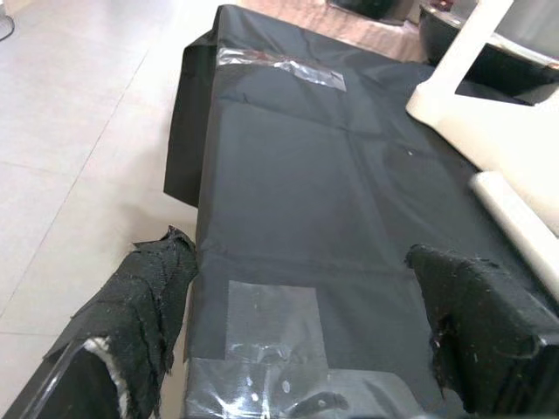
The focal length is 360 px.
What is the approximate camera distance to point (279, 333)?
19.4cm

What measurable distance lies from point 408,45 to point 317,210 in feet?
2.683

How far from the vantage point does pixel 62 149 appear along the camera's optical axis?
40.41 inches

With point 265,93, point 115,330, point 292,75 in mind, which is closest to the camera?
point 115,330

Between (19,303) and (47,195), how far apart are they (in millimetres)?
304

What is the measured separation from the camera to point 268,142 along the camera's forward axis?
1.048ft

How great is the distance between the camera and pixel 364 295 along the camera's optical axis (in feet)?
0.743

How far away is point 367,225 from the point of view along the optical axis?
281mm

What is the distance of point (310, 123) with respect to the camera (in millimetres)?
372

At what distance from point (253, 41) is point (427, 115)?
264 millimetres

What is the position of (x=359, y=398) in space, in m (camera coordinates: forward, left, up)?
(0.179, -0.038, -0.098)

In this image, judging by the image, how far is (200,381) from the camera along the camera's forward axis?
0.163 meters

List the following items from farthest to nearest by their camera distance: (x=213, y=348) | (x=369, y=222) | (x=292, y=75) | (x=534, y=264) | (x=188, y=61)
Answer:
(x=188, y=61), (x=292, y=75), (x=534, y=264), (x=369, y=222), (x=213, y=348)

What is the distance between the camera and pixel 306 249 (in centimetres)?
24.3

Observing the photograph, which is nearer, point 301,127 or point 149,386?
point 149,386

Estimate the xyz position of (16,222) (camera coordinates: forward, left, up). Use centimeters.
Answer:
(83.1, 64.2, -3.5)

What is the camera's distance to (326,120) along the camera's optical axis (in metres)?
0.392

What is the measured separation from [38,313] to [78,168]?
0.442m

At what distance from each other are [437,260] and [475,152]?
41.9cm

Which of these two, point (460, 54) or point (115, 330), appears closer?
point (115, 330)

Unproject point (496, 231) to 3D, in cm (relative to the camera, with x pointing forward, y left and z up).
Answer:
(35.6, -21.5, -2.5)

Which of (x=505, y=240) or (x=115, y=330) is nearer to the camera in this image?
(x=115, y=330)

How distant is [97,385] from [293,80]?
0.420 metres
